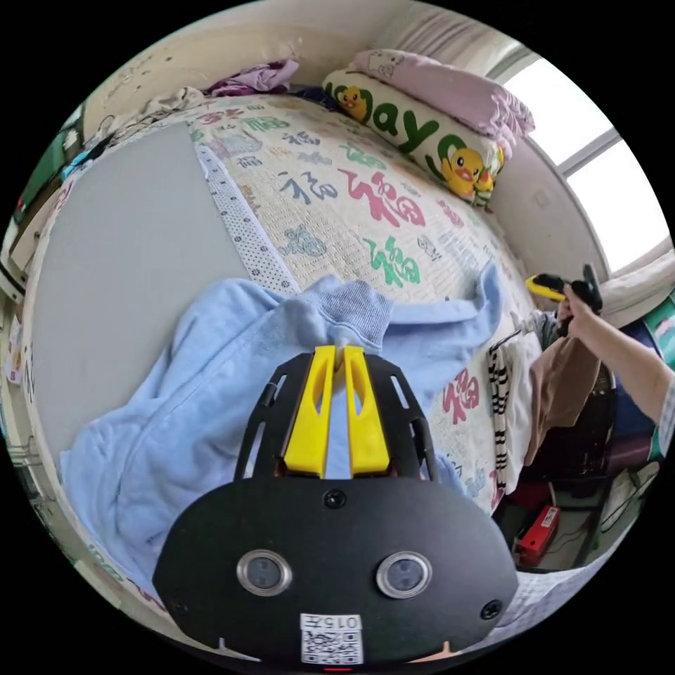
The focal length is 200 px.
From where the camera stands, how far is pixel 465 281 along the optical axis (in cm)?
45.5

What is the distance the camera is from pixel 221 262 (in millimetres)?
237

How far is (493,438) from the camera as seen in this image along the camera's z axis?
1.237ft

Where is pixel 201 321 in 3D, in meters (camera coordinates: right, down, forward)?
(-0.169, -0.028, 0.205)

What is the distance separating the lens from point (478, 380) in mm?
378

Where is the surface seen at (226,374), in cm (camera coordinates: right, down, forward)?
(-13.2, 3.5, 20.6)

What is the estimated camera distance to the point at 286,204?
31.1 cm

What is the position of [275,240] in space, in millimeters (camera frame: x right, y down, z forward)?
(-103, -167, 282)

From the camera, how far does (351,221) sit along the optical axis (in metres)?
0.354

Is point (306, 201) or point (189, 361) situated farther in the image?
point (306, 201)

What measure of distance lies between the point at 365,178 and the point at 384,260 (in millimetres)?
305

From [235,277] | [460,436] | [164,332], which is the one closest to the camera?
[164,332]

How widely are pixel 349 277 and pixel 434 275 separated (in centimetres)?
22.1

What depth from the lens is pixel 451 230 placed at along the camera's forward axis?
0.521m

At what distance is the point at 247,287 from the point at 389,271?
0.830ft

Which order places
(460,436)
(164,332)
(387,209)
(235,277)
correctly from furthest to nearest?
(387,209) > (460,436) > (235,277) > (164,332)

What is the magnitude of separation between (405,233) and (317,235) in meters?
0.224

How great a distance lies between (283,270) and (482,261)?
689 millimetres

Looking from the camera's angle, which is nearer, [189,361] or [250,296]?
[189,361]

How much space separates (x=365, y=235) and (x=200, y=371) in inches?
14.28

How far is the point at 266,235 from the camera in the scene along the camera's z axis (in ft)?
0.913

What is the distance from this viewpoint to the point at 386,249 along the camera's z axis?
0.364 m

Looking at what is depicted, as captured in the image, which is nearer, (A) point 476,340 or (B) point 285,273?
(B) point 285,273
